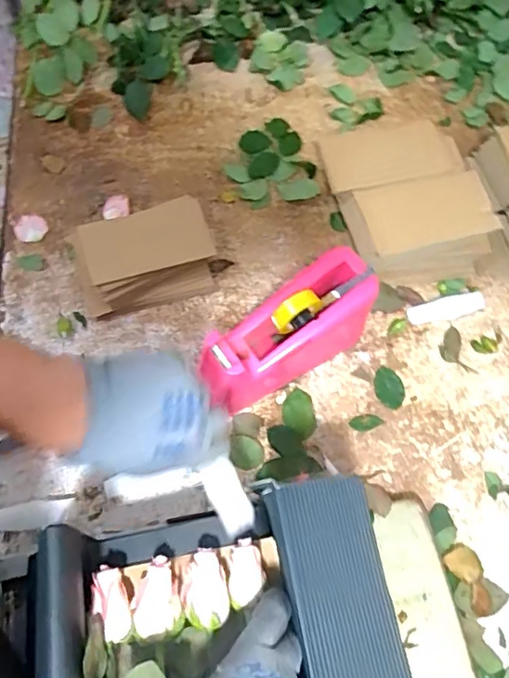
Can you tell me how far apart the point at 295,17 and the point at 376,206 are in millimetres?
371

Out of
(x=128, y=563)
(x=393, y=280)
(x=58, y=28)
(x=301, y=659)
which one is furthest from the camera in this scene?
(x=58, y=28)

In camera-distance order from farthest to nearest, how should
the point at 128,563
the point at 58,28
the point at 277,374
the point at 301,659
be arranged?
the point at 58,28, the point at 277,374, the point at 128,563, the point at 301,659

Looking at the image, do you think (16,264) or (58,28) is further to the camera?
(58,28)

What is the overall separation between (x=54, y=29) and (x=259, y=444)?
60.1 cm

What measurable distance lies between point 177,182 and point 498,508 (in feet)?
1.750

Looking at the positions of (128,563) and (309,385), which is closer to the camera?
(128,563)

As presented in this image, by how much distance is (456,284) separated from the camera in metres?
0.665

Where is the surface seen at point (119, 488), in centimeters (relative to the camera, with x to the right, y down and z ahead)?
(-13.5, 15.0, 54.4)

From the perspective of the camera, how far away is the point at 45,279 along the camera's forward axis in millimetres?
637

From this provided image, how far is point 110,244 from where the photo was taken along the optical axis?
0.590 m

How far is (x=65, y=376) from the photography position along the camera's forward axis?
36.7 cm

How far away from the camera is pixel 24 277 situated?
2.093ft

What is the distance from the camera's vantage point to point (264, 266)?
658 millimetres

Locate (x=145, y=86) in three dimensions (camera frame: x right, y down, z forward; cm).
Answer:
(-14.8, -34.1, 73.7)

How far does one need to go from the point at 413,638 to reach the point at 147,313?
42.2 centimetres

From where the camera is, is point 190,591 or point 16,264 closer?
point 190,591

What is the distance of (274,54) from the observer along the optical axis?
0.785m

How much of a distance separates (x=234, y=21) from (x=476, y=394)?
617mm

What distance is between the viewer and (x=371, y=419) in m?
0.597

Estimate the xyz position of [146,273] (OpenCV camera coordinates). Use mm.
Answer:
(-118, -71, 592)

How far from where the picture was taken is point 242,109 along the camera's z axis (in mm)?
747

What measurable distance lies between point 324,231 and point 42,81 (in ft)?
1.440
